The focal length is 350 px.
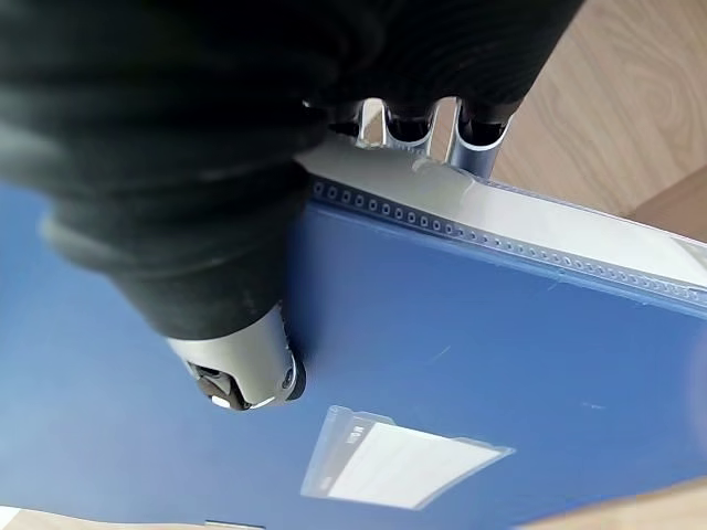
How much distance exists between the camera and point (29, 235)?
0.282 feet

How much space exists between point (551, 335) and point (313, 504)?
0.162m

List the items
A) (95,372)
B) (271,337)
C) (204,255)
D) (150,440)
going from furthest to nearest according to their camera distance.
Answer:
(150,440), (95,372), (271,337), (204,255)

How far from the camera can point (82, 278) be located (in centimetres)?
9.5

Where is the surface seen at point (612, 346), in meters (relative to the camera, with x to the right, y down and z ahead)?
(0.085, 0.020, 0.107)

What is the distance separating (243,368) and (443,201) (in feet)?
0.214

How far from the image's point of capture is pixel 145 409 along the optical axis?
5.39 inches

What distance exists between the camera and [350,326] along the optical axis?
0.336ft

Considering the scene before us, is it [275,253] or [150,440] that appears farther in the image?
[150,440]

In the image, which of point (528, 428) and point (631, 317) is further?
point (528, 428)

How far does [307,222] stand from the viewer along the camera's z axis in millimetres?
80

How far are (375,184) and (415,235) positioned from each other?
16 millimetres

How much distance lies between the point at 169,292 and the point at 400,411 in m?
0.096

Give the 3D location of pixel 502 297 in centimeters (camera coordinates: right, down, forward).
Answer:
(4.4, 0.4, 9.2)

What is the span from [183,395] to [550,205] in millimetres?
136

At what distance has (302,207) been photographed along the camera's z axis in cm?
7.3

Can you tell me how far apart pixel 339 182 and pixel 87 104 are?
49 millimetres

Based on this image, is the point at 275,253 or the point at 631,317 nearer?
the point at 275,253

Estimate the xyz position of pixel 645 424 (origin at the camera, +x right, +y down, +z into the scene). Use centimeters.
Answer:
(12.3, 5.7, 13.8)

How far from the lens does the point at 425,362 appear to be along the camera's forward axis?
0.366 feet

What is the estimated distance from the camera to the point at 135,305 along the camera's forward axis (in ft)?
0.229

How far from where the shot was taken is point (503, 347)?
0.346 ft

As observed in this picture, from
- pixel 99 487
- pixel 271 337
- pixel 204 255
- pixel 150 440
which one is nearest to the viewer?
pixel 204 255
